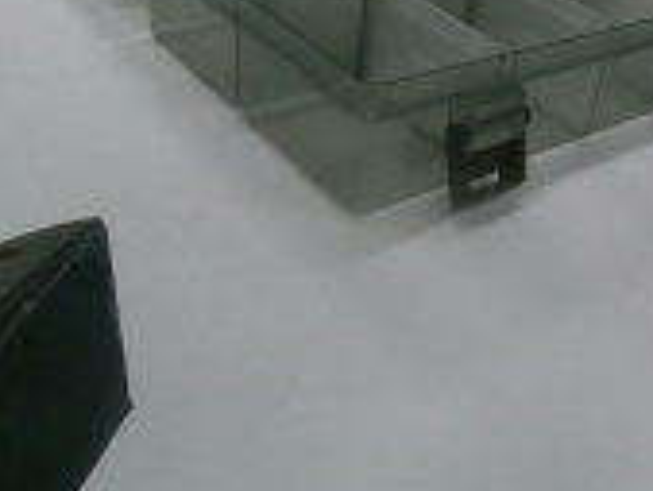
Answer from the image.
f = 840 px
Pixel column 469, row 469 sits 16 cm from the camera.
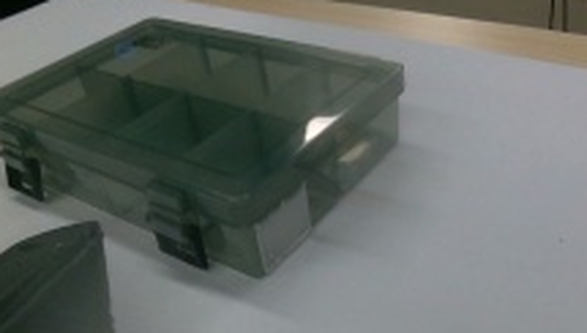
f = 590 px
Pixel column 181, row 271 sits 27 cm from the camera.
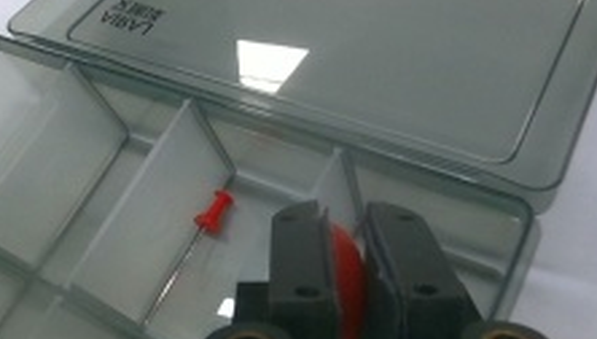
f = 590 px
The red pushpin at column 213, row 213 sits 19 cm from the camera.
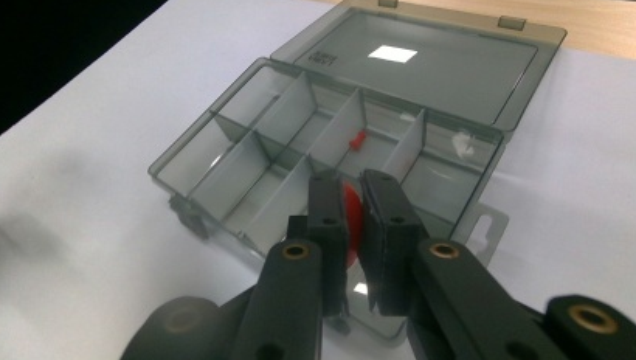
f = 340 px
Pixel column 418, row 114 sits 22 cm from the camera.
